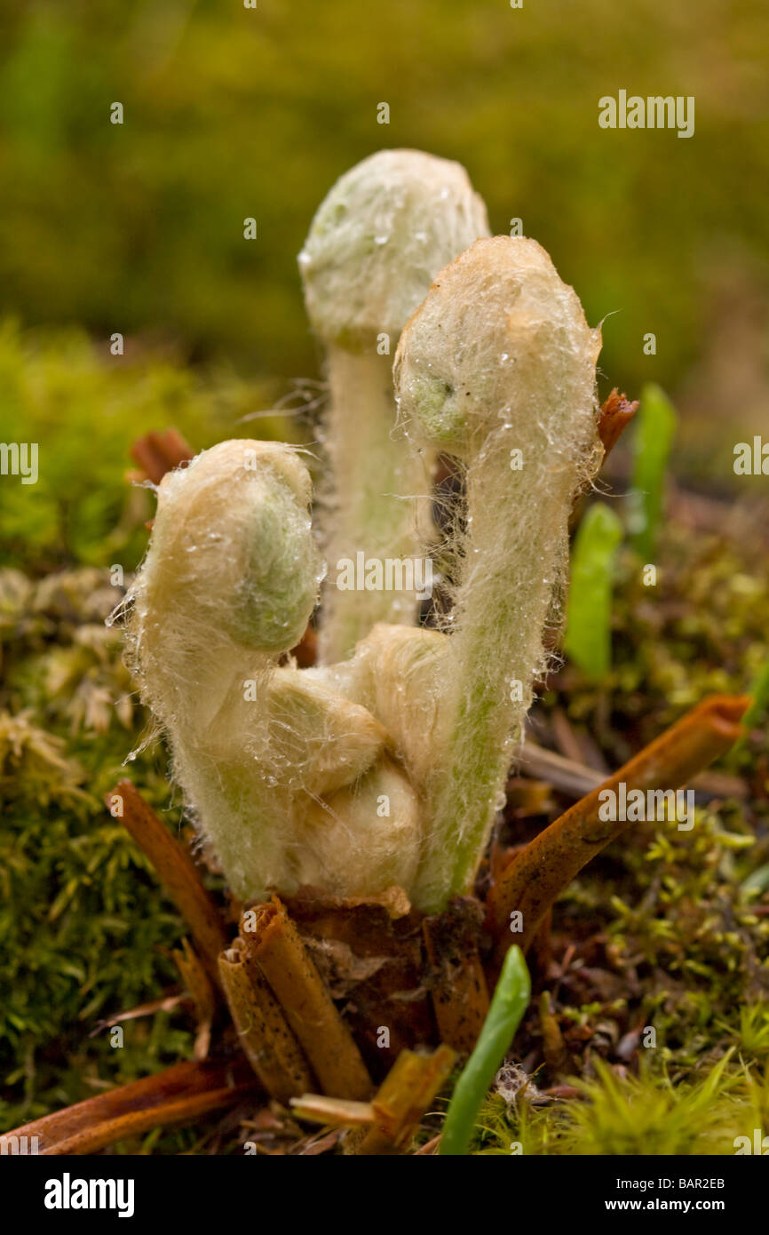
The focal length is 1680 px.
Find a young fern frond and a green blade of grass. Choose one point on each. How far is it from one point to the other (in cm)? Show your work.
Young fern frond: at (519, 513), depth ~ 14.0 cm
Green blade of grass: at (487, 1052), depth ~ 12.9 cm
Gap across the image ~ 4.2 cm
Depth gap = 14.0 - 12.9 = 1.1 cm
Total distance = sqrt(gap across the image**2 + depth gap**2) = sqrt(4.2**2 + 1.1**2) = 4.3 cm
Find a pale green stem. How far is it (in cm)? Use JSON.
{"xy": [490, 661], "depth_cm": 14.6}
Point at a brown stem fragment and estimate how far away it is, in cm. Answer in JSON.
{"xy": [592, 832], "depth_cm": 14.4}
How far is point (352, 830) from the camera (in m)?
0.152
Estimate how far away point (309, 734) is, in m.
0.150
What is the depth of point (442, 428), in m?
0.139
